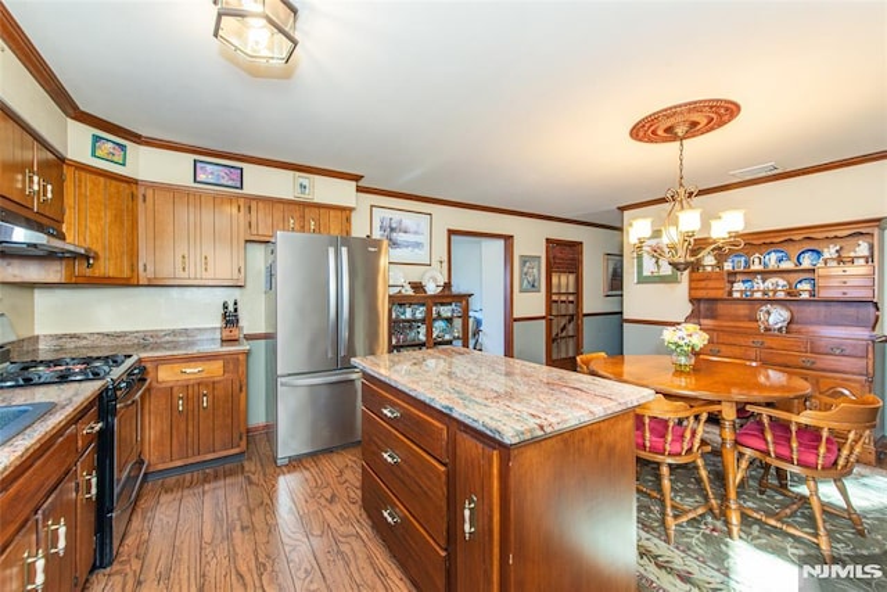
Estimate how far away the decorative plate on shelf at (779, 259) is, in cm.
364.1
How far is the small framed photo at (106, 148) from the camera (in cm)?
261.9
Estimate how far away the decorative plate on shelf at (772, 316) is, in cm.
352.1
